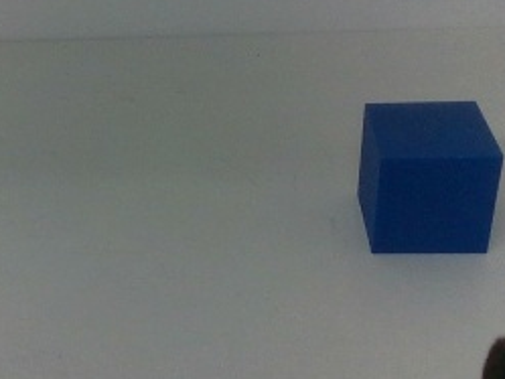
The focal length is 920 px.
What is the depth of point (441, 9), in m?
0.623
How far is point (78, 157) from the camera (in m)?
0.506
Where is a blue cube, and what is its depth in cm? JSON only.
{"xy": [428, 150], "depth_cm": 39.0}
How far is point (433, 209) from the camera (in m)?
0.401
